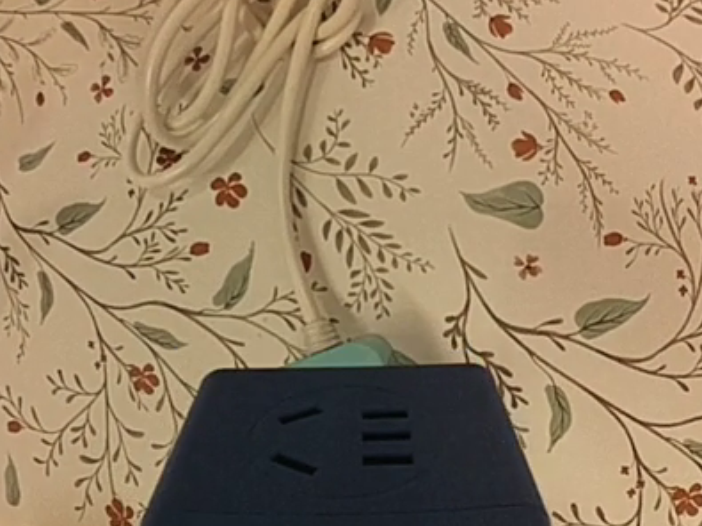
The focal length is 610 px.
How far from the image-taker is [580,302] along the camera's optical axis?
234 millimetres

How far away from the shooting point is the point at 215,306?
0.865 feet

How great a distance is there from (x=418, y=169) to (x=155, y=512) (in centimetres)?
19.6

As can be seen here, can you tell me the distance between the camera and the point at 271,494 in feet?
0.268

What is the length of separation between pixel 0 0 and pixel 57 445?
263 mm

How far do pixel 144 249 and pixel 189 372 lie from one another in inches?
2.39

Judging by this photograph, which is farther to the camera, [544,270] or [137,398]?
[137,398]

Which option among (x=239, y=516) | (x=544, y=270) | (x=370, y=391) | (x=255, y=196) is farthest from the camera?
(x=255, y=196)

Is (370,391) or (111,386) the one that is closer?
(370,391)

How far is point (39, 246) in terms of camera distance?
0.285m

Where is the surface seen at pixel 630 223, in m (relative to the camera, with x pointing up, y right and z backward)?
(0.017, 0.114, -0.232)

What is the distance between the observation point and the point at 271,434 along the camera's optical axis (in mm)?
96

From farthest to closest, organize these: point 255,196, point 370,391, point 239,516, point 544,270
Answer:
point 255,196
point 544,270
point 370,391
point 239,516

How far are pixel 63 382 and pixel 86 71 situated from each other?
6.33 inches

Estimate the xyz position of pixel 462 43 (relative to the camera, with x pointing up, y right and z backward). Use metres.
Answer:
(0.095, 0.049, -0.249)

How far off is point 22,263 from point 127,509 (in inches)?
5.41

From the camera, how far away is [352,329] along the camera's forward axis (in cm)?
25.1

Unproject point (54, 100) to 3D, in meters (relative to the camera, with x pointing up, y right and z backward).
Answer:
(0.087, -0.157, -0.289)

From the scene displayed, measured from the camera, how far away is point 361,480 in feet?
0.278

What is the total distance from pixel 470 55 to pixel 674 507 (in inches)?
8.39

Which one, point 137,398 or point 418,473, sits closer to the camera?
point 418,473

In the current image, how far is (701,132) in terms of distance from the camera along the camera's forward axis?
0.744ft

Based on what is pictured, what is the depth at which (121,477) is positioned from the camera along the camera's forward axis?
269mm
